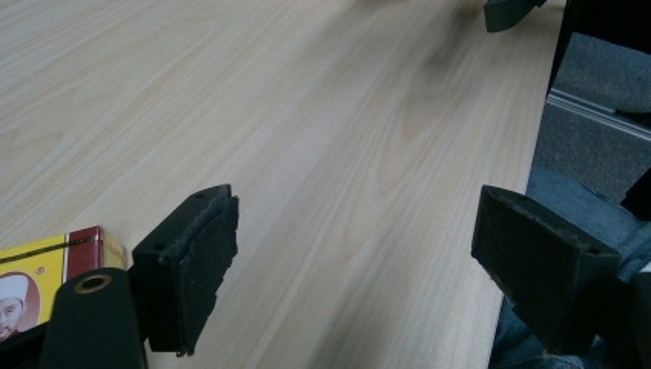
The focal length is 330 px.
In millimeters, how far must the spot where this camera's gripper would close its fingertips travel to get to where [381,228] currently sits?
55

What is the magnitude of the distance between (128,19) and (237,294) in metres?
0.22

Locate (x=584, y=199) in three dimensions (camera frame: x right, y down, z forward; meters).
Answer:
(0.235, 0.013, 0.300)

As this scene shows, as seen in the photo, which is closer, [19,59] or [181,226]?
[181,226]

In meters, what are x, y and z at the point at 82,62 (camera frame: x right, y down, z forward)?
(-0.157, -0.079, 0.214)

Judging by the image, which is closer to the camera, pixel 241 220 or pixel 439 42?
pixel 241 220

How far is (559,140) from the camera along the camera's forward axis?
1.09 meters

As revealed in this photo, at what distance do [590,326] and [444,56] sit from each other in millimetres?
217

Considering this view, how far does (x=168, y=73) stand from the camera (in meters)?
0.21

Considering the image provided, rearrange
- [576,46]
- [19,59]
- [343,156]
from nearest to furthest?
[343,156], [19,59], [576,46]

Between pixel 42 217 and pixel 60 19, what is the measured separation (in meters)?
0.17

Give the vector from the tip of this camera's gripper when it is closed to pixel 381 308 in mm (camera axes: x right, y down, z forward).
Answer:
(14, 46, 30)

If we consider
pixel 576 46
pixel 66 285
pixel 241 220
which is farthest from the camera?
pixel 576 46

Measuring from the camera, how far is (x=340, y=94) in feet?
0.70

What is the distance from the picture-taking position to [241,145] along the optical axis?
18.6 centimetres

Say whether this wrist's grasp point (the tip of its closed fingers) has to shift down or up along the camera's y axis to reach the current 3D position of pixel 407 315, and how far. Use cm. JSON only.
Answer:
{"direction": "down", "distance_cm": 4.9}

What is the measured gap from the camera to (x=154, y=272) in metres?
0.07

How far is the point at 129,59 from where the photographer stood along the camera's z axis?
21.8 cm

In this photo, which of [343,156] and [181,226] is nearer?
[181,226]

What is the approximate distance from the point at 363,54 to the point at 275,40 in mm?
64

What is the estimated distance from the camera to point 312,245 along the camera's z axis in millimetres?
157

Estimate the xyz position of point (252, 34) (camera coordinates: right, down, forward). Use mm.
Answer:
(-53, -109, 241)

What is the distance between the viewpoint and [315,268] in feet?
0.49

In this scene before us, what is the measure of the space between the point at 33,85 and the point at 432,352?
0.26 m

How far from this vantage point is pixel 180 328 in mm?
68

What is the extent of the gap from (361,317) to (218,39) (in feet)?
0.68

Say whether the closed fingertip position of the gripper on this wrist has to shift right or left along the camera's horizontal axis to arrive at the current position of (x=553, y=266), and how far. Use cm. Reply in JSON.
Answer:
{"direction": "right", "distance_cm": 3.8}
